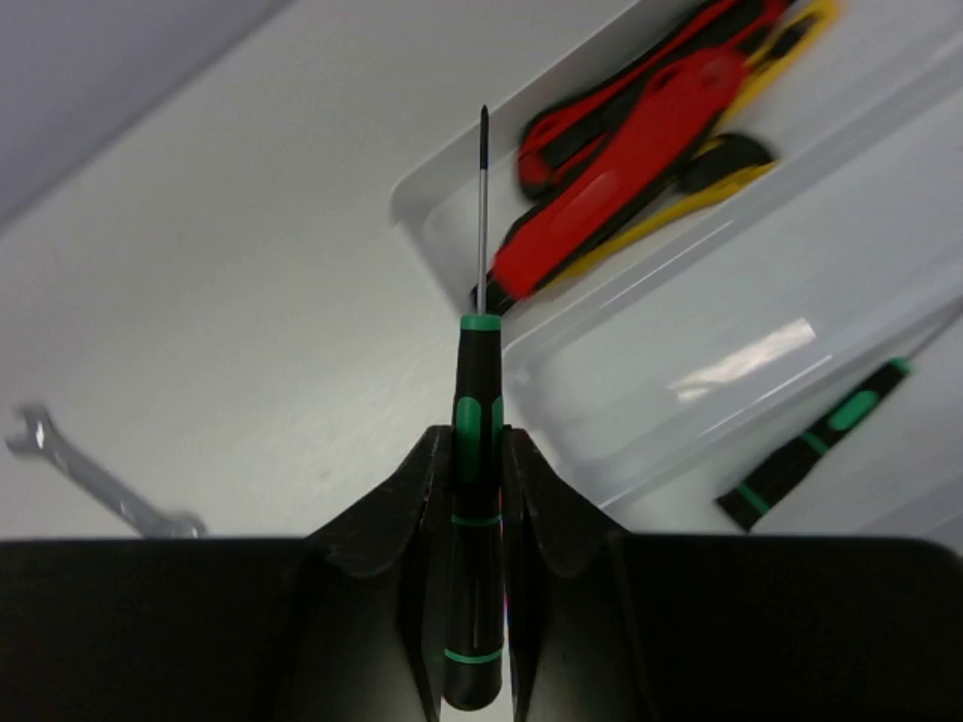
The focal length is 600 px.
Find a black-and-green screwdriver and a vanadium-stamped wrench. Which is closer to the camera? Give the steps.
Black-and-green screwdriver: pixel (476, 612), depth ~ 12.9 cm
Vanadium-stamped wrench: pixel (41, 442), depth ~ 36.0 cm
Depths: 12.9 < 36.0
Closer: black-and-green screwdriver
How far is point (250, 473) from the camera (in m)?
0.323
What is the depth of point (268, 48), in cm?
34.4
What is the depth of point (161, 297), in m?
0.347
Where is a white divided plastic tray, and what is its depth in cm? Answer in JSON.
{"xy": [647, 367], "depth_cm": 27.3}
